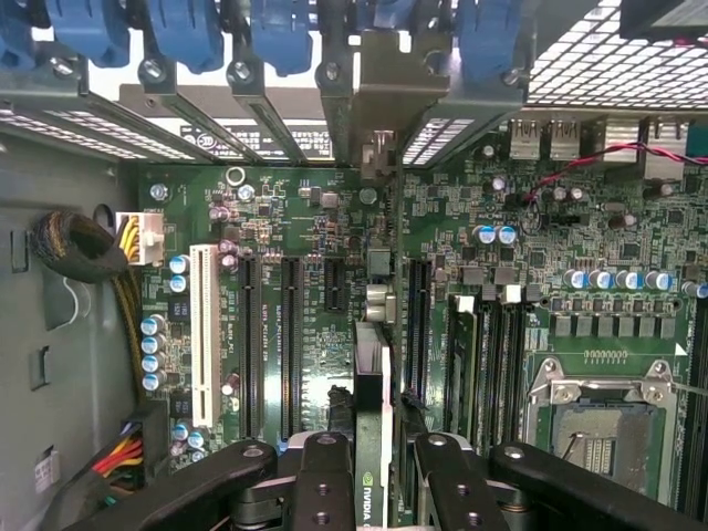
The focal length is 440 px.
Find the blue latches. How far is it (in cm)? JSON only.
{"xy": [278, 34], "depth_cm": 8.6}
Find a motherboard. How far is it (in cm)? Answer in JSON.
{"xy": [309, 221], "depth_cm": 21.0}
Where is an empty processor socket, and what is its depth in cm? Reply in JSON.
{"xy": [597, 431], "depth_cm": 21.8}
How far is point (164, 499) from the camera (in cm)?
8.0
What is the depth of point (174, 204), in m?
0.208
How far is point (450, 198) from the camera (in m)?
0.209
